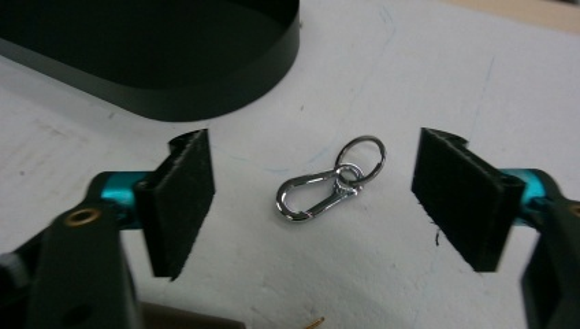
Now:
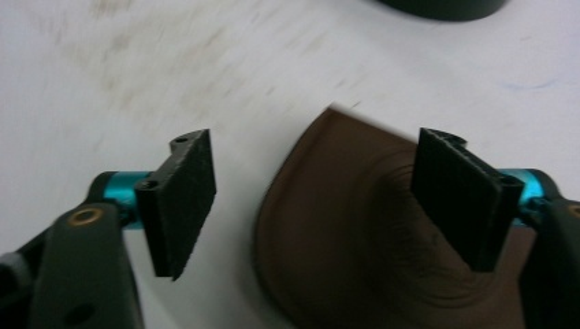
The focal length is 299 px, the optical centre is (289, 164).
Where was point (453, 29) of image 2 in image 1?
[229, 118]
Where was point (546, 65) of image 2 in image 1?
[325, 129]
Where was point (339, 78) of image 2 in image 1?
hidden
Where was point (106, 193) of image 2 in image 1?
on the gripper
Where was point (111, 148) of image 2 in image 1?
out of view
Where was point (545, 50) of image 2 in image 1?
[326, 111]
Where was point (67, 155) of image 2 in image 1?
out of view
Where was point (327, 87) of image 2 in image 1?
hidden
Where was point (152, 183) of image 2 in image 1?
on the gripper
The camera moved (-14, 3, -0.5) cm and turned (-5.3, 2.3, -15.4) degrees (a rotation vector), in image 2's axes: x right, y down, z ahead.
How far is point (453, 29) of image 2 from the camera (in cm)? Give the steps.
In image 1: (229, 118)
Lens distortion: small
With the camera's turn undone = (229, 118) rotated by (5.3, -2.3, 15.4) degrees = (234, 73)
Disparity in x = 234 − 453 = -219 px
Pixels from centre = 234 − 289 = -55 px
Depth = (focal length × move right − pixels from centre × move ahead) ÷ disparity = (299 × (-14) − (-55) × (-0.5)) ÷ (-219) = (-4186 − 27.5) ÷ (-219) = -4213.5 ÷ (-219) = 19.2 cm
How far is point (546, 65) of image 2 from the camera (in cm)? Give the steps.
In image 1: (325, 129)
Lens distortion: small
With the camera's turn undone = (325, 129) rotated by (5.3, -2.3, 15.4) degrees = (325, 111)
Disparity in x = 325 − 546 = -221 px
Pixels from centre = 325 − 289 = 36 px
Depth = (focal length × move right − pixels from centre × move ahead) ÷ disparity = (299 × (-14) − 36 × (-0.5)) ÷ (-221) = (-4186 − (-18)) ÷ (-221) = -4168 ÷ (-221) = 18.9 cm
